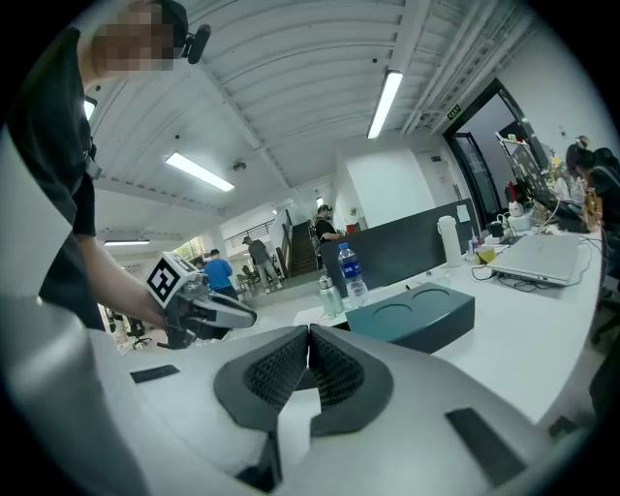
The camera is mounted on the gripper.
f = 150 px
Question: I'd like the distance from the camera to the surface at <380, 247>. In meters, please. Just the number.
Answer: 0.548

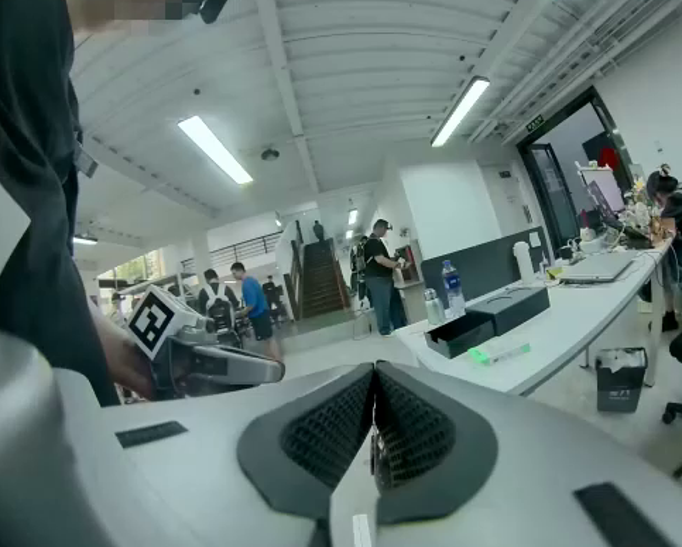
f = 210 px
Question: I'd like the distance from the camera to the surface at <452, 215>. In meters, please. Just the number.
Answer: 2.809

